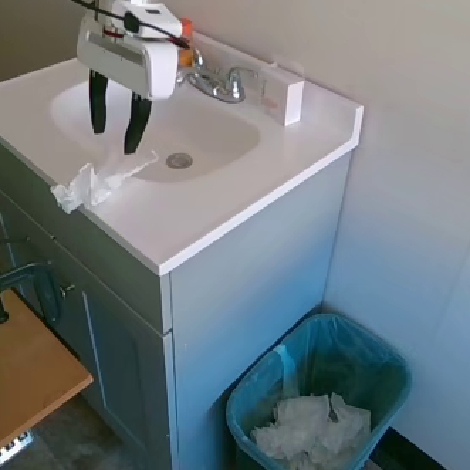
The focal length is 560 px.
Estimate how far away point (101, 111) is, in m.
0.848
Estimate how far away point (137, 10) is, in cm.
71.7
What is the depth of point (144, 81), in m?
0.733
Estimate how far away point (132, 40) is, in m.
0.724
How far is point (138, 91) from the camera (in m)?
0.758
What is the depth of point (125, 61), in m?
0.758
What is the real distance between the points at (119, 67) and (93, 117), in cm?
11.6
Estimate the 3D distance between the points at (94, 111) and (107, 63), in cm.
8.9
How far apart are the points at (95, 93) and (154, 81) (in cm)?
15.5
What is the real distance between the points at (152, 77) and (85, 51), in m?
0.168
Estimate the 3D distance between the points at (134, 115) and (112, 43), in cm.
10.7
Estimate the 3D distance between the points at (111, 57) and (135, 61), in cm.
5.8
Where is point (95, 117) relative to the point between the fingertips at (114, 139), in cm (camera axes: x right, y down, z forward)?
-3.0, -3.5, 1.0
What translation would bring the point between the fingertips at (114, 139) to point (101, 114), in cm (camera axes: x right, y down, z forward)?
-2.3, -4.0, 1.5
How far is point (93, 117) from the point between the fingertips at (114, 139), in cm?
5.2
